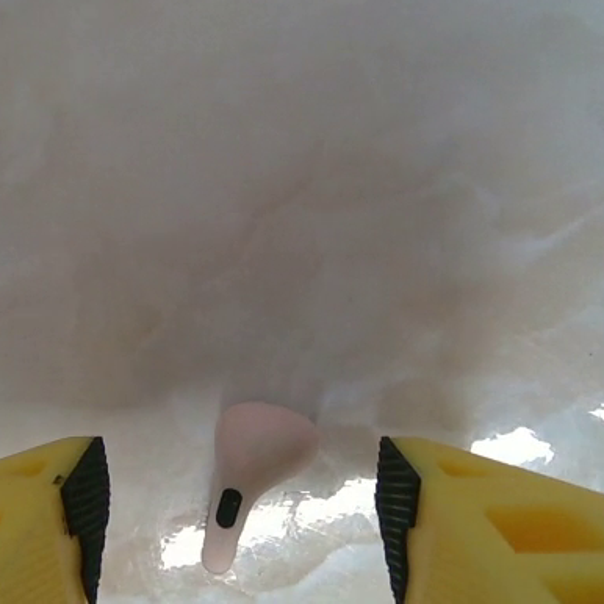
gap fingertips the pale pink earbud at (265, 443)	0.3 inches.
